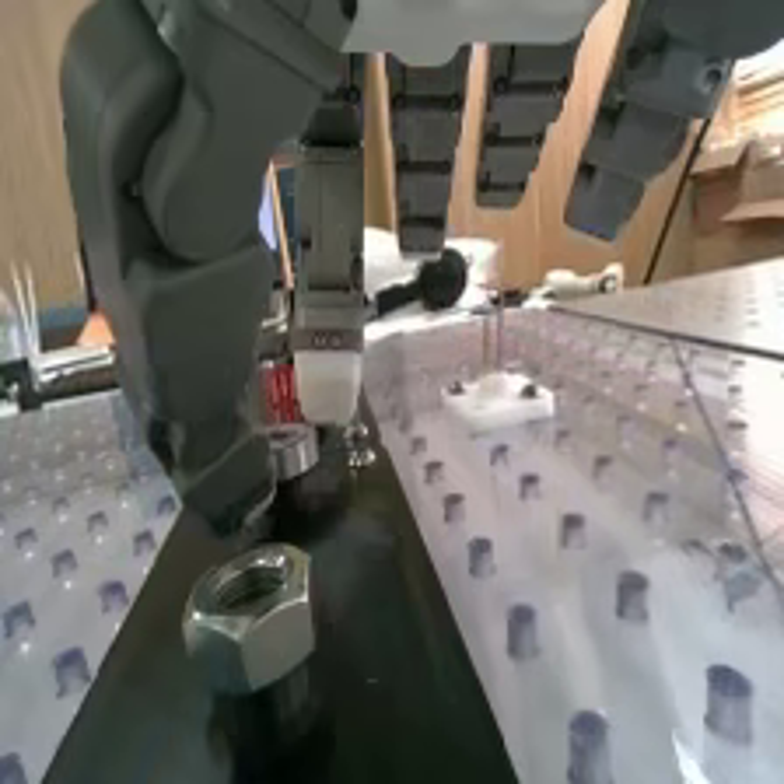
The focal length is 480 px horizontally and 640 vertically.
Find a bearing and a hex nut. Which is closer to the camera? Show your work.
Bearing: pixel (295, 449), depth ≈ 13.2 cm
Hex nut: pixel (250, 617), depth ≈ 6.7 cm
Depths: 6.7 < 13.2
Closer to the camera: hex nut
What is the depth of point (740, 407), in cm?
17.0
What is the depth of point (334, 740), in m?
0.070
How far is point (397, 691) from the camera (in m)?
0.076
